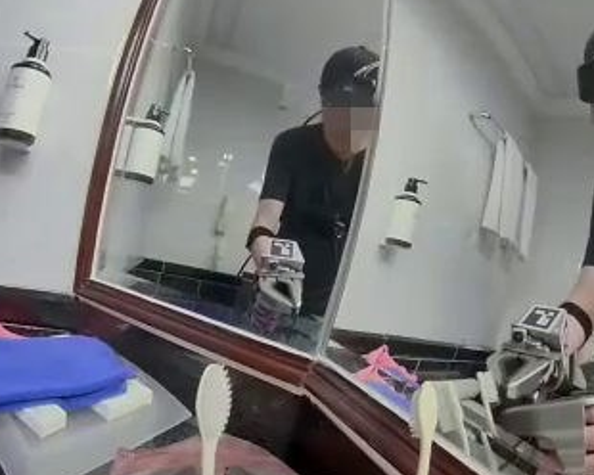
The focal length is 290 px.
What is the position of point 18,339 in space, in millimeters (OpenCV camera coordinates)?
(-307, 97, 212)

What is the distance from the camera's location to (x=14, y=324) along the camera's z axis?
31.1cm

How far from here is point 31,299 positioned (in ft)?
1.079

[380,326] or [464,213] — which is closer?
[380,326]

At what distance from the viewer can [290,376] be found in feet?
0.882

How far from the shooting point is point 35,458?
0.111 metres

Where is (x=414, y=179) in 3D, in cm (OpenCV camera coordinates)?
(28.3, -14.6, 72.8)

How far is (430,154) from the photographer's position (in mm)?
826

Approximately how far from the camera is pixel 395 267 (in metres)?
0.774

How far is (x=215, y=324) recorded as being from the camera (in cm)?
30.3

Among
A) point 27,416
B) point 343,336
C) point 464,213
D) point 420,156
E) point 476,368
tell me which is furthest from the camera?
point 476,368

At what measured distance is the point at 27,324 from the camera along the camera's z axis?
0.325 meters

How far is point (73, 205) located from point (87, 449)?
14.54 inches

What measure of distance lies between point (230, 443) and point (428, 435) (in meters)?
0.199

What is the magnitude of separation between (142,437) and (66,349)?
0.138m

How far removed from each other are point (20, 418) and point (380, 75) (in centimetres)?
46.5

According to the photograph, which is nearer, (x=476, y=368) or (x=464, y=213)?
(x=464, y=213)

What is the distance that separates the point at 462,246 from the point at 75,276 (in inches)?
42.25

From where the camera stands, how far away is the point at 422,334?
2.947 feet

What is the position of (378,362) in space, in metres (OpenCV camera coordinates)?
(0.200, 0.278, 0.639)

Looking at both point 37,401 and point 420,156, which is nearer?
point 37,401

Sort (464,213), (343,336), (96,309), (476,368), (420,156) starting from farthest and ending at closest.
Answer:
(476,368) > (464,213) > (420,156) > (343,336) > (96,309)

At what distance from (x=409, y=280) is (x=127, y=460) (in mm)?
797
